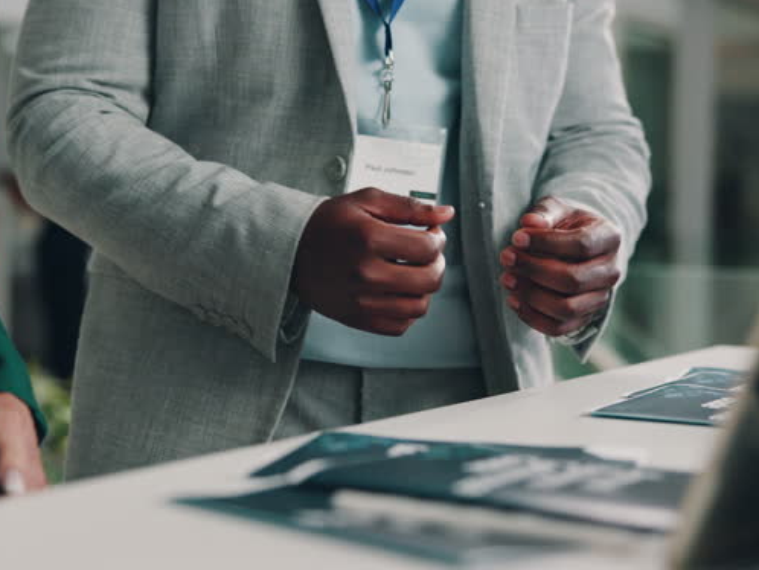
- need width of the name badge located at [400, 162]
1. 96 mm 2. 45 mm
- 1
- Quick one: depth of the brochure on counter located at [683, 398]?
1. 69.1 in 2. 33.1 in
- 1
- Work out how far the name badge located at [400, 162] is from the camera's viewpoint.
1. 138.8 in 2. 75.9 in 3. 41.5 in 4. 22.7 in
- 2
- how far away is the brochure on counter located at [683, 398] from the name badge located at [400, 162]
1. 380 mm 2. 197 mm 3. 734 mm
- 1
